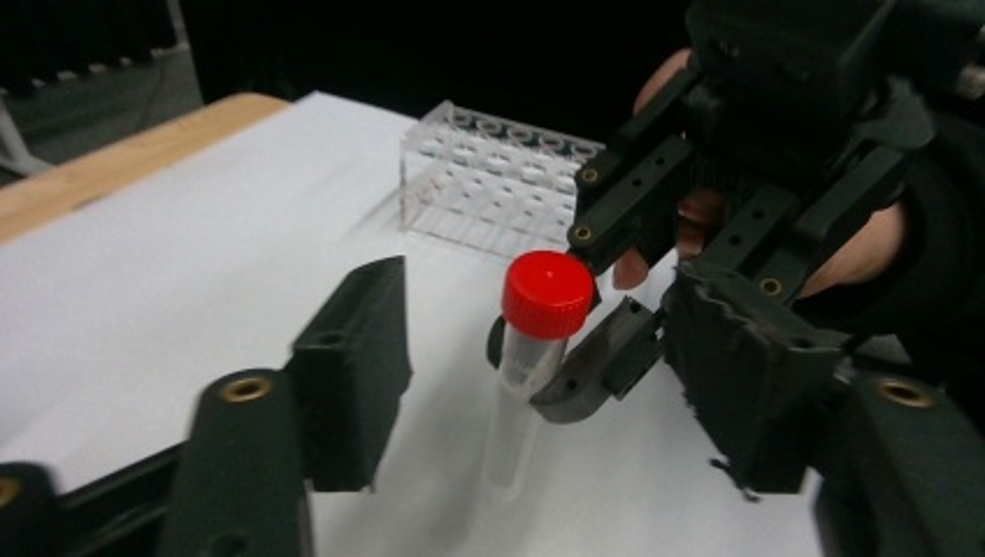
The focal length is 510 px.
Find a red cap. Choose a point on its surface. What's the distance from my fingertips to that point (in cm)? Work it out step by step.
Where the fingertips would meet: at (535, 312), depth ≈ 11.4 cm
Red cap: at (549, 291), depth ≈ 11.6 cm
Ahead = object depth - fingertip depth = 11.6 - 11.4 = 0.2 cm
Right of the fingertips ≈ 0.3 cm
Down from the fingertips ≈ -0.5 cm
Distance = sqrt(ahead^2 + right^2 + down^2) = sqrt(0.2^2 + 0.3^2 + (-0.5)^2) = 0.6 cm
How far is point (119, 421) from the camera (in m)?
0.23
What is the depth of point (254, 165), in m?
0.42
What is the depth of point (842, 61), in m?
0.12
